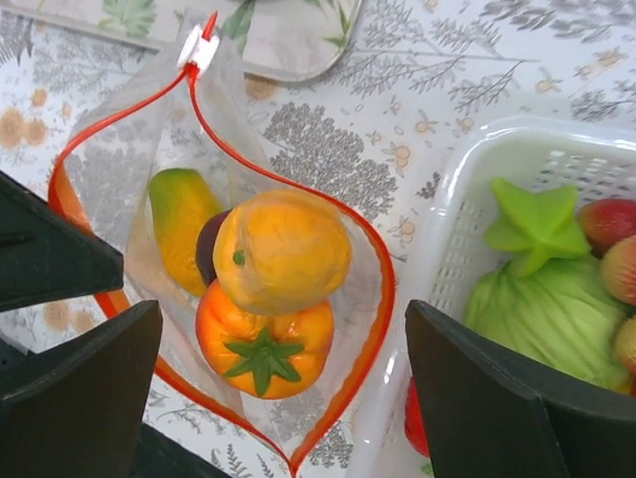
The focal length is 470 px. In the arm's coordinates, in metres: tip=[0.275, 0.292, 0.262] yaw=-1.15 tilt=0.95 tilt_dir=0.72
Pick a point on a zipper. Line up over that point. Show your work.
Zipper: pixel (387, 275)
Where the gripper would land: (405, 281)
Offset right in the image ~ 0.015 m, after correcting for the viewing angle (in raw pixels, the point is left of the landing spot)
Offset up in the image ~ 0.009 m
Image right, in the arm's axes = (cos(yaw), sin(yaw)) = (cos(-1.15), sin(-1.15)) = (0.408, -0.913)
Image up, in the arm's axes = (-sin(yaw), cos(yaw)) = (0.913, 0.408)
Move = offset right * image right + offset up * image up = 0.015 * (0.408, -0.913) + 0.009 * (0.913, 0.408) = (0.014, -0.010) m
New position = tip + move = (0.275, 0.292) + (0.014, -0.010) = (0.289, 0.282) m
Distance to move = sqrt(0.014**2 + (-0.010)**2) = 0.017 m
Already lined up (within 0.02 m)? 0.017 < 0.02, so yes
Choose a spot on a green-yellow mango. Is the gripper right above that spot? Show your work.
Green-yellow mango: pixel (180, 214)
Where the gripper would land: (405, 281)
Offset right in the image ~ -0.156 m
Offset up in the image ~ 0.051 m
Image right, in the arm's axes = (cos(yaw), sin(yaw)) = (cos(-1.15), sin(-1.15)) = (0.408, -0.913)
Image up, in the arm's axes = (-sin(yaw), cos(yaw)) = (0.913, 0.408)
Move = offset right * image right + offset up * image up = -0.156 * (0.408, -0.913) + 0.051 * (0.913, 0.408) = (-0.017, 0.163) m
New position = tip + move = (0.275, 0.292) + (-0.017, 0.163) = (0.258, 0.455) m
Distance to move = sqrt((-0.017)**2 + 0.163**2) = 0.164 m
Lined up (within 0.02 m)? 0.164 >= 0.02, so no
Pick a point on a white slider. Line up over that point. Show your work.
White slider: pixel (200, 48)
Where the gripper would land: (405, 281)
Offset right in the image ~ -0.028 m
Offset up in the image ~ 0.087 m
Image right, in the arm's axes = (cos(yaw), sin(yaw)) = (cos(-1.15), sin(-1.15)) = (0.408, -0.913)
Image up, in the arm's axes = (-sin(yaw), cos(yaw)) = (0.913, 0.408)
Move = offset right * image right + offset up * image up = -0.028 * (0.408, -0.913) + 0.087 * (0.913, 0.408) = (0.068, 0.061) m
New position = tip + move = (0.275, 0.292) + (0.068, 0.061) = (0.343, 0.353) m
Distance to move = sqrt(0.068**2 + 0.061**2) = 0.091 m
Already lined up (within 0.02 m)? 0.091 >= 0.02, so no
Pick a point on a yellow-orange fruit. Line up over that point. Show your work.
Yellow-orange fruit: pixel (283, 249)
Where the gripper would land: (405, 281)
Offset right in the image ~ -0.018 m
Offset up in the image ~ 0.020 m
Image right, in the arm's axes = (cos(yaw), sin(yaw)) = (cos(-1.15), sin(-1.15)) = (0.408, -0.913)
Image up, in the arm's axes = (-sin(yaw), cos(yaw)) = (0.913, 0.408)
Move = offset right * image right + offset up * image up = -0.018 * (0.408, -0.913) + 0.020 * (0.913, 0.408) = (0.011, 0.025) m
New position = tip + move = (0.275, 0.292) + (0.011, 0.025) = (0.286, 0.317) m
Distance to move = sqrt(0.011**2 + 0.025**2) = 0.027 m
Already lined up (within 0.02 m)? 0.027 >= 0.02, so no
